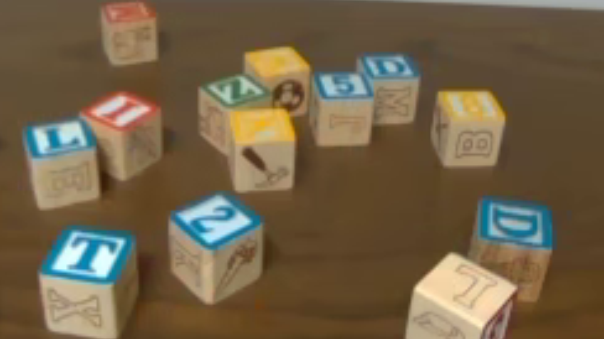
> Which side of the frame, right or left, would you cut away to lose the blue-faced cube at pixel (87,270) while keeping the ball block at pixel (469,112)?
Left.
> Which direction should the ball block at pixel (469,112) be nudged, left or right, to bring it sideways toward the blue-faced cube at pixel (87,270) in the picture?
Left.
